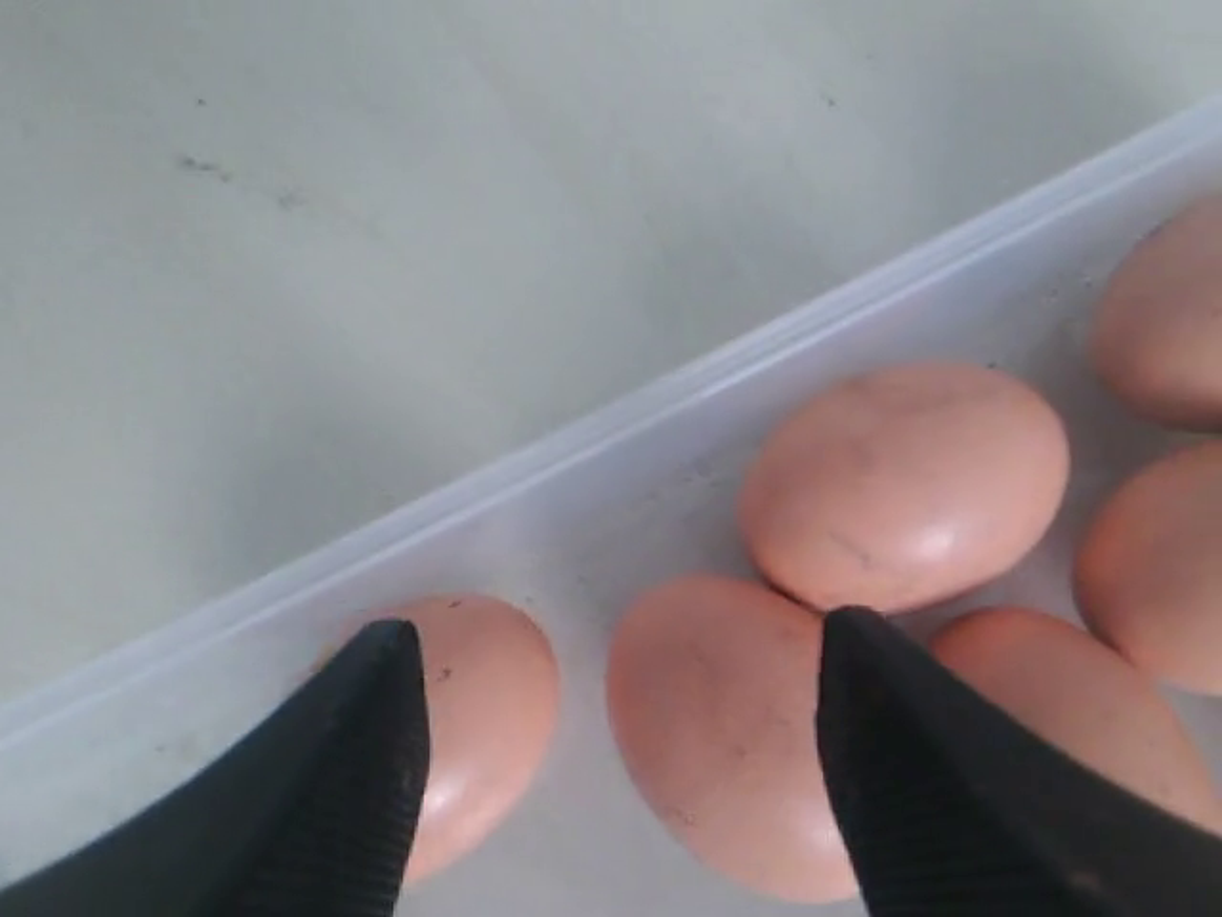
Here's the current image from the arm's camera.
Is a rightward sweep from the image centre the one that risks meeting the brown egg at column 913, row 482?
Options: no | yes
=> yes
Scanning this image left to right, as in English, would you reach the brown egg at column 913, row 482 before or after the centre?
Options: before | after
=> after
